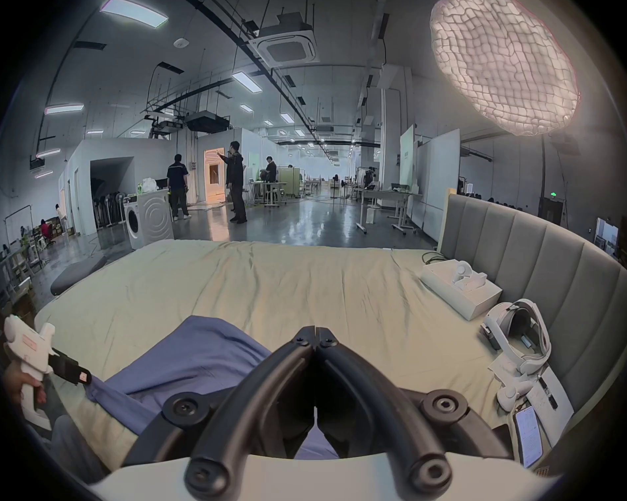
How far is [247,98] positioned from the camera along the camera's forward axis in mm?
5212

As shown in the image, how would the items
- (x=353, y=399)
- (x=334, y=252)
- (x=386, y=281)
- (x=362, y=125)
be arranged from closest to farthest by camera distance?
1. (x=353, y=399)
2. (x=386, y=281)
3. (x=334, y=252)
4. (x=362, y=125)

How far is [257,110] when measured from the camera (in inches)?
233.68

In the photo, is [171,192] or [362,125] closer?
[171,192]

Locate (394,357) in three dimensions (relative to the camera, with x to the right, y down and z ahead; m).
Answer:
(0.184, 0.244, 0.361)

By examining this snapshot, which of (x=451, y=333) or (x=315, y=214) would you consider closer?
(x=451, y=333)

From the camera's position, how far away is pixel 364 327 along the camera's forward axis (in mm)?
462

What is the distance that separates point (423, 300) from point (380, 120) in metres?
7.14

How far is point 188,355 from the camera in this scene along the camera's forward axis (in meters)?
0.33

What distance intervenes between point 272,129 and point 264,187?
308.3cm

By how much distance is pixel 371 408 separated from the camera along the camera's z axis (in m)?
0.05

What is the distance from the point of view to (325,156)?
6564 millimetres

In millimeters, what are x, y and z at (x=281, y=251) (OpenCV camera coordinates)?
(-163, 7, 950)

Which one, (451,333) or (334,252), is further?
(334,252)

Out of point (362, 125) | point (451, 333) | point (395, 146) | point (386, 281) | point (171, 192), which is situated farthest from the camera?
point (362, 125)

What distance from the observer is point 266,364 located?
69 mm

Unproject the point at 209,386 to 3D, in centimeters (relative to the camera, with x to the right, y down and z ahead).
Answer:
(-20.6, 26.9, 27.0)

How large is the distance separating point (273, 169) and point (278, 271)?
238.68 inches

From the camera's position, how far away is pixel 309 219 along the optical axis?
3.98 metres

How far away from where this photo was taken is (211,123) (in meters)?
5.16

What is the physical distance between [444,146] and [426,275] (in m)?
2.79

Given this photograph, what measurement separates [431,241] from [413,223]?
118.5 centimetres

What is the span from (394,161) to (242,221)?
15.298 ft
